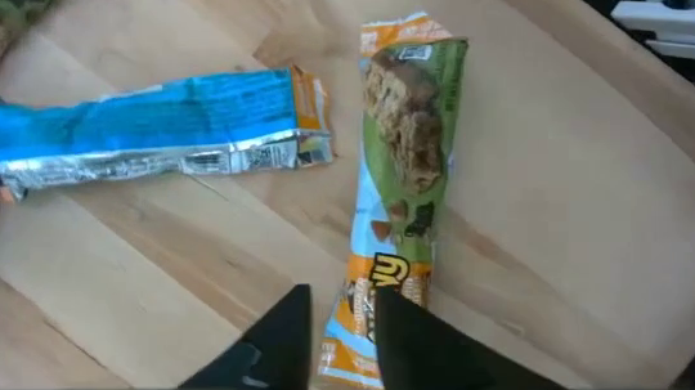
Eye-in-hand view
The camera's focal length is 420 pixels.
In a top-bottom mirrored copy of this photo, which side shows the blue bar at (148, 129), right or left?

left

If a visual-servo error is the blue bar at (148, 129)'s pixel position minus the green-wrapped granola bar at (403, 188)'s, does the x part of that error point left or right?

left

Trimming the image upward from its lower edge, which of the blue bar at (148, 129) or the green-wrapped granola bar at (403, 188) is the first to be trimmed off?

the green-wrapped granola bar

